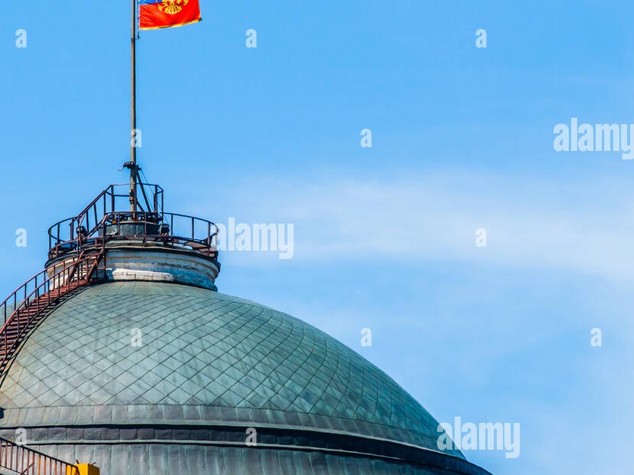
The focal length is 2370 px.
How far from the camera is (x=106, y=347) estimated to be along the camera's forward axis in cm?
6645

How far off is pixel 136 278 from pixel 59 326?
5161mm

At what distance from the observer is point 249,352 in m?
68.0

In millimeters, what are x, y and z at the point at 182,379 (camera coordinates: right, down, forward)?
(-3753, 3957, 65743)

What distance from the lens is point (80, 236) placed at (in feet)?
238

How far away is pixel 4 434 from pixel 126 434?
3344mm

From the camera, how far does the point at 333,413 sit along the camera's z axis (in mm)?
67531

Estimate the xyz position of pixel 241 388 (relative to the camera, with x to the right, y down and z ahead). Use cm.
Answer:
(-211, 422, 6628)

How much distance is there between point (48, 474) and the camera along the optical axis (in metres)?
54.6

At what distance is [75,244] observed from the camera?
72455 millimetres

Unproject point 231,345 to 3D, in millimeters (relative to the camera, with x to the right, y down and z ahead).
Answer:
(-2443, 3116, 67918)

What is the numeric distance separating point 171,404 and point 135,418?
47.0 inches

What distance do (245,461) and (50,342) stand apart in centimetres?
671

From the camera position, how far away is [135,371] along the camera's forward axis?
65649 mm

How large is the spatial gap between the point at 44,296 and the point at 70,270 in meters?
2.29

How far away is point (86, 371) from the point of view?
65.4m

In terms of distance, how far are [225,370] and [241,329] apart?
2551 mm

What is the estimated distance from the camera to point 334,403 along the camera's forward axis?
67.9m
